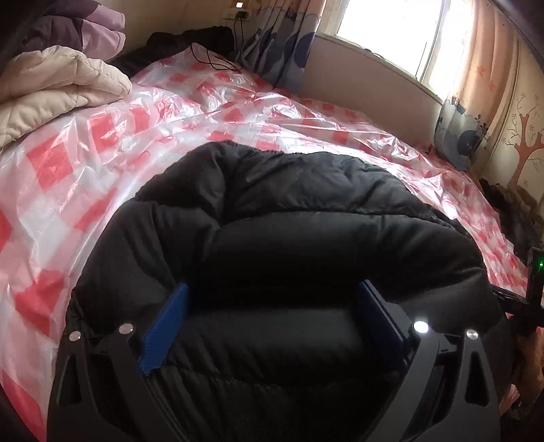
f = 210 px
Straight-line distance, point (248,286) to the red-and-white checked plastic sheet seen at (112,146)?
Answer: Estimated: 26.7 centimeters.
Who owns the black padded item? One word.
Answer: Unknown
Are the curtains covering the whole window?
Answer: No, they are parted and bright light comes through the window.
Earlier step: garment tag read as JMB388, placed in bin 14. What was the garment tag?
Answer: JMB388
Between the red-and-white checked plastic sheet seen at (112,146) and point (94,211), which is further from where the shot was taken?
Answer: The red-and-white checked plastic sheet seen at (112,146) is deeper.
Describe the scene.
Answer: A shiny black puffy quilted item, like a padded jacket, lies across a surface covered with a glossy red-and-white sheet. Dark gripper parts show along the bottom edge, and a cream padded item sits at the left. Behind are a bright window and hanging curtains.
